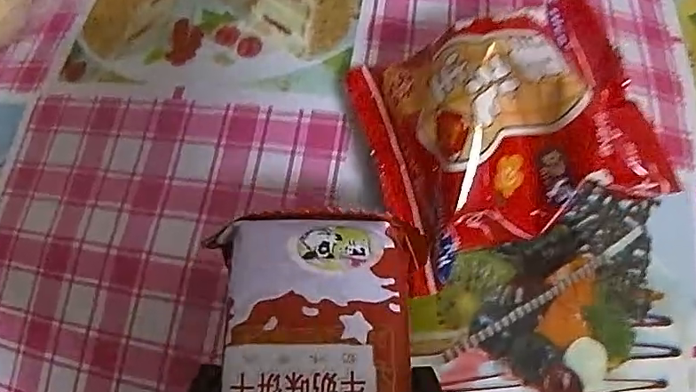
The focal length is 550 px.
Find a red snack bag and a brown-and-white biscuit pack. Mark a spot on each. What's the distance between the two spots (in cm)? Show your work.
Red snack bag: at (503, 124), depth: about 12.7 cm
Brown-and-white biscuit pack: at (312, 364), depth: about 10.7 cm
Gap in the image plane: about 7.1 cm
Depth gap = 12.7 - 10.7 = 2.0 cm
Total distance = sqrt(gap in the image plane^2 + depth gap^2) = sqrt(7.1^2 + 2.0^2) = 7.4 cm
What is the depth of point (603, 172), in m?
0.12
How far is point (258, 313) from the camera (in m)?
0.11
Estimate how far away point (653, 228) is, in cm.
15.1
